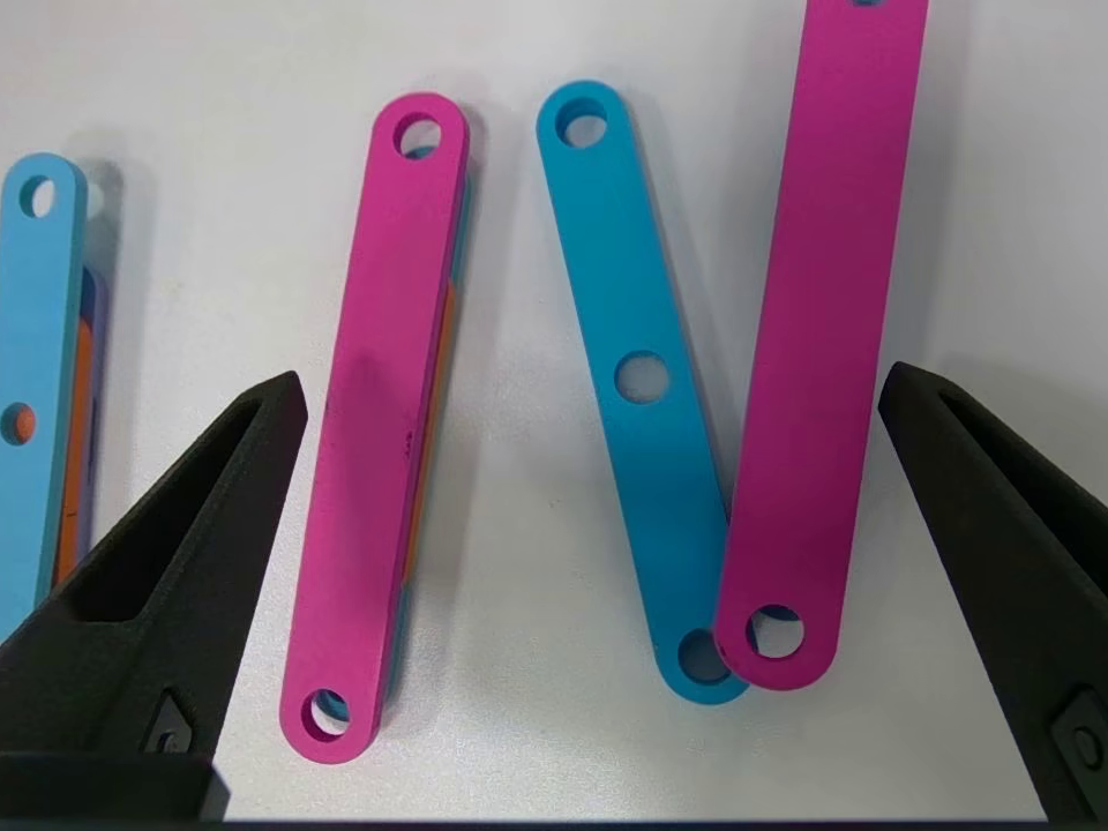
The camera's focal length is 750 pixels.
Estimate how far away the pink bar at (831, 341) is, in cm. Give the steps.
Physical span ~ 1.9 cm
Opposite edges: (760, 331), (879, 349)
Apparent span = sqrt((879 - 760)**2 + (349 - 331)**2) = 120 px
Depth = focal length * physical span / apparent span = 750 * 1.9 / 120 = 11.9 cm
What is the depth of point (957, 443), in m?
0.10
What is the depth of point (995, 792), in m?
0.12
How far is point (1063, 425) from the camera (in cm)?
12.7
